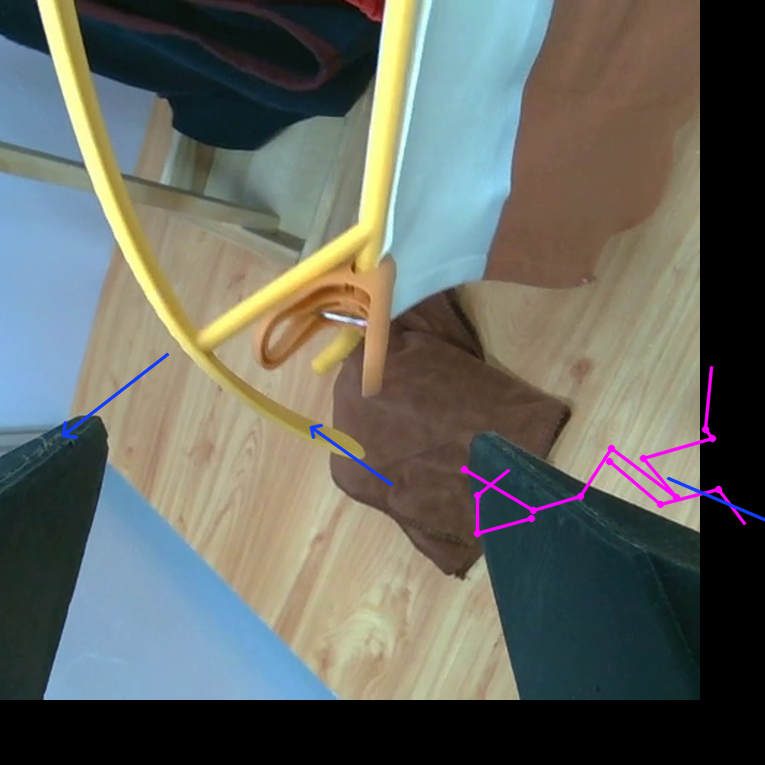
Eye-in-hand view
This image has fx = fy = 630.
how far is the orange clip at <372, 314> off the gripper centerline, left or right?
Right 24 millimeters
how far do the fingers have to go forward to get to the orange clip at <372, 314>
40 millimeters
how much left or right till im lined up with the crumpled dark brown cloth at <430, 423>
Right 98 millimeters
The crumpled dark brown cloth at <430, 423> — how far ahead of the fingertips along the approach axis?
168 millimeters
